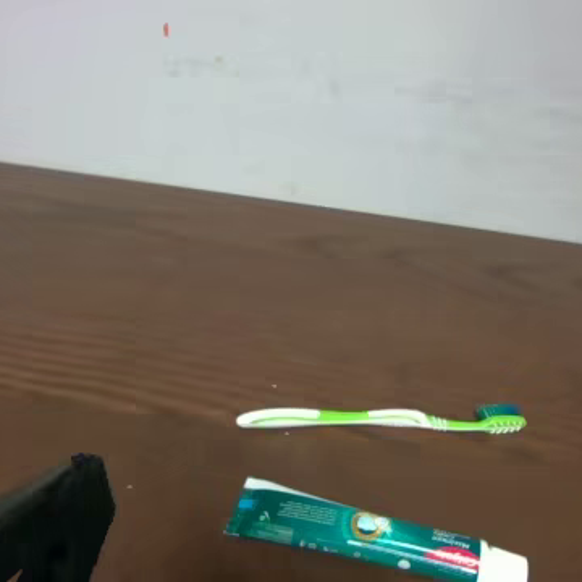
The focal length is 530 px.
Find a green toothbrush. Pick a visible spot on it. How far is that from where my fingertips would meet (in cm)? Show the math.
Where the fingertips would meet: pixel (342, 478), depth ≈ 9.5 cm
Green toothbrush: pixel (388, 417), depth ≈ 33.8 cm
Ahead = object depth - fingertip depth = 33.8 - 9.5 = 24.3 cm
Right of the fingertips ≈ 2.8 cm
Down from the fingertips ≈ 4.7 cm
Straight-line distance = sqrt(ahead^2 + right^2 + down^2) = sqrt(24.3^2 + 2.8^2 + 4.7^2) = 24.9 cm
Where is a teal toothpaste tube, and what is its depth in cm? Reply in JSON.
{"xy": [375, 531], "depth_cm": 25.2}
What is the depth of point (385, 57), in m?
0.522
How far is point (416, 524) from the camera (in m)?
0.259
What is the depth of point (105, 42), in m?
0.525
